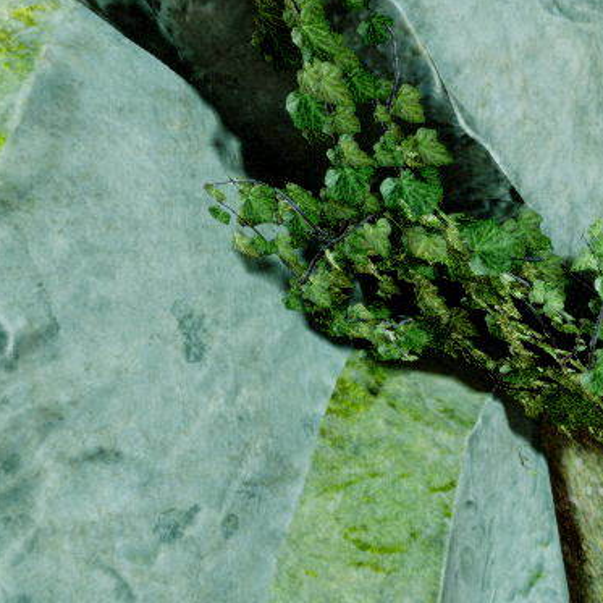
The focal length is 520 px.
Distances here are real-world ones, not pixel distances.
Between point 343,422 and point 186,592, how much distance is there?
3.58 ft

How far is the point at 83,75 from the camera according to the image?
2.00m

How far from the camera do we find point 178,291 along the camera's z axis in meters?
2.28

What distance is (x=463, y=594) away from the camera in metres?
2.70

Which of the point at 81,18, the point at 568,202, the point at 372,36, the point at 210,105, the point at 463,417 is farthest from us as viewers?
the point at 463,417

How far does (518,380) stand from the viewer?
9.14 feet

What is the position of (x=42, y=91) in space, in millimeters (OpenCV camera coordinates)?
(-958, -783, 1869)

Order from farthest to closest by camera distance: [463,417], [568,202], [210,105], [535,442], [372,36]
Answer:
[535,442] > [463,417] > [210,105] > [568,202] > [372,36]

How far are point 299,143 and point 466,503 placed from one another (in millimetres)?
2014

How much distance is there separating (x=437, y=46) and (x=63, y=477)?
2.06 metres

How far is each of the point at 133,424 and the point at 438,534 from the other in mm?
1547

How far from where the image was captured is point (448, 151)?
210cm

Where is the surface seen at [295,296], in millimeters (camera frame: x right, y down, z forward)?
(-34, -35, 2698)

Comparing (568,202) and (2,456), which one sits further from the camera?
(568,202)

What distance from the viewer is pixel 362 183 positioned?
81.5 inches

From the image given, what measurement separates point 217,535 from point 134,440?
58cm

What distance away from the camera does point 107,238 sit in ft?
6.67

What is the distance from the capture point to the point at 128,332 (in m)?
2.09

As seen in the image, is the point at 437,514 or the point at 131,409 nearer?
the point at 131,409

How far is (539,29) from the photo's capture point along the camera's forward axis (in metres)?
2.09

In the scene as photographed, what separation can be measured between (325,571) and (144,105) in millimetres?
2270

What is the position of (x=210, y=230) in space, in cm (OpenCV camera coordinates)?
(-43, -35, 245)

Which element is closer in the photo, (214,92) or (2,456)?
(2,456)
